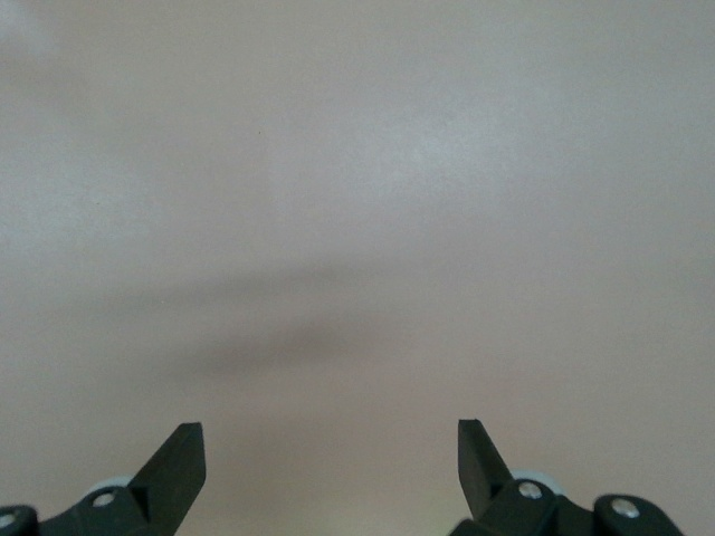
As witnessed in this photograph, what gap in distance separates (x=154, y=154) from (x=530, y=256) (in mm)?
530

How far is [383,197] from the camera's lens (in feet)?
1.920

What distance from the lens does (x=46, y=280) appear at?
0.612 meters

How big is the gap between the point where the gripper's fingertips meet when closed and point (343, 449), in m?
0.528

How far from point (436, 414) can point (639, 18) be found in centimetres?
59.2

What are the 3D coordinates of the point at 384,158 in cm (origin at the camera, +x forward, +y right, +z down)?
(57.7, 3.3, -14.9)

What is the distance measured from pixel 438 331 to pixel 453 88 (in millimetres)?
328

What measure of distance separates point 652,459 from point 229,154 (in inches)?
29.84

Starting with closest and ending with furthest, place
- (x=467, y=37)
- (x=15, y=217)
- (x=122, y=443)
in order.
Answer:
(x=467, y=37), (x=15, y=217), (x=122, y=443)

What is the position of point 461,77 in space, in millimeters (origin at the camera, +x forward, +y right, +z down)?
(558, 132, -250)

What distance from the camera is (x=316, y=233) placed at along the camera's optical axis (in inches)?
23.42

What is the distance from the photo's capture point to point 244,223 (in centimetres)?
59.4

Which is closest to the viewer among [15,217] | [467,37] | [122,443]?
[467,37]

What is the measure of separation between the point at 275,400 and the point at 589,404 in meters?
0.461

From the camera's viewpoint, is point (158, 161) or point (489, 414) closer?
point (158, 161)

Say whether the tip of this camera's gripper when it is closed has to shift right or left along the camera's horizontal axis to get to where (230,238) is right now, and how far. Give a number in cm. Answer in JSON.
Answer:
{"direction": "left", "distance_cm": 16.8}

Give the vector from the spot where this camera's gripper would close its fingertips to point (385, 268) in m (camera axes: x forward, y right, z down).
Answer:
(0.438, 0.046, -0.061)

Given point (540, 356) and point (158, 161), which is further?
point (540, 356)

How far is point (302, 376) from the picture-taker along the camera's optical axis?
0.630m

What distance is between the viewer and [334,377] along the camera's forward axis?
629mm

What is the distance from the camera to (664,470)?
64.5cm

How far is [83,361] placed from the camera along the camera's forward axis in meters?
0.631

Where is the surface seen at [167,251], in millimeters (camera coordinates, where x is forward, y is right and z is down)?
(603, -270, -25)

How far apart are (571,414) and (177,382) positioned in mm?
583

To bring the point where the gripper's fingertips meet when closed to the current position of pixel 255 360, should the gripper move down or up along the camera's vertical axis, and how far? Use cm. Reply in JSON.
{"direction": "down", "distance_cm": 7.1}

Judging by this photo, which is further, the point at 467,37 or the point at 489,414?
the point at 489,414

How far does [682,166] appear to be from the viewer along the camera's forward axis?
0.570 m
